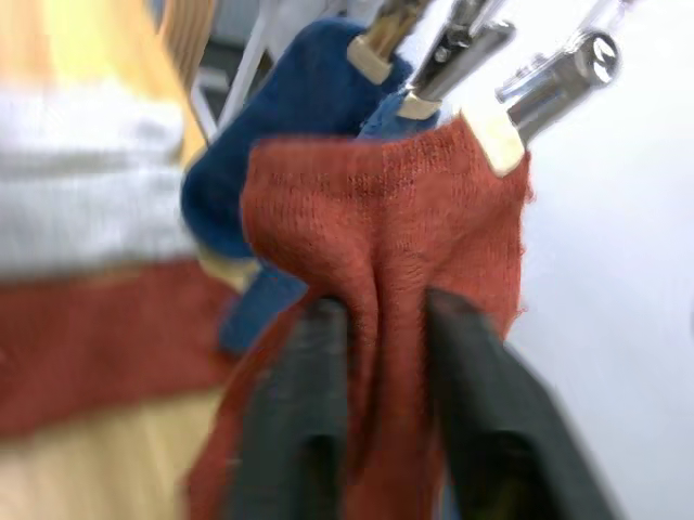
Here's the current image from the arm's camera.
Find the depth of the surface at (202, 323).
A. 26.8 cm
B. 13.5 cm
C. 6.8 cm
A

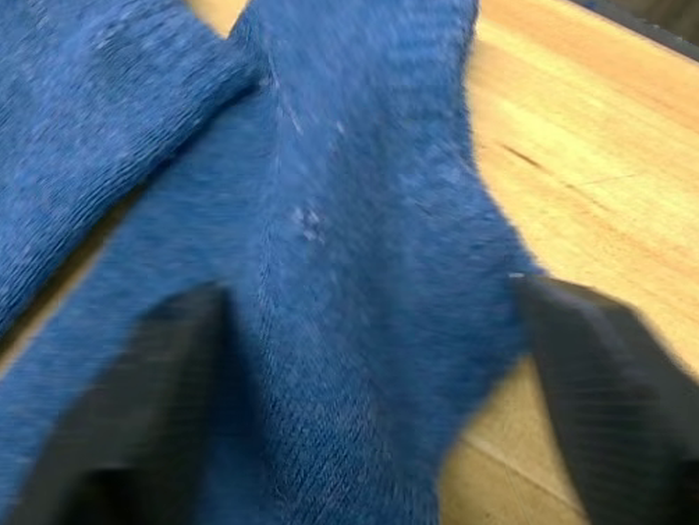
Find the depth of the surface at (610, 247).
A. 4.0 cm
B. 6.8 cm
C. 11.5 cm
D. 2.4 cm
C

